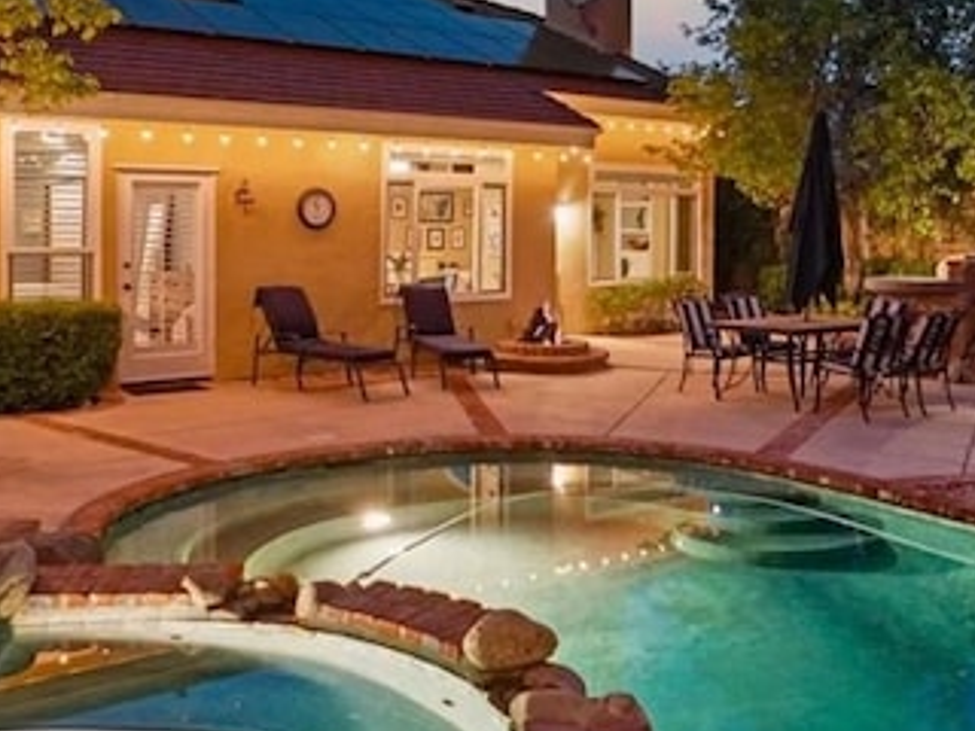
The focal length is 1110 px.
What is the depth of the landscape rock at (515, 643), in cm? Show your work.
Edges: (460, 644), (558, 644)
Physical span ≈ 41.2 cm
Span in the image = 558 - 460 = 98 px
Depth = focal length · physical span / span in the image = 1110 · 41.2 / 98 = 466.7 cm
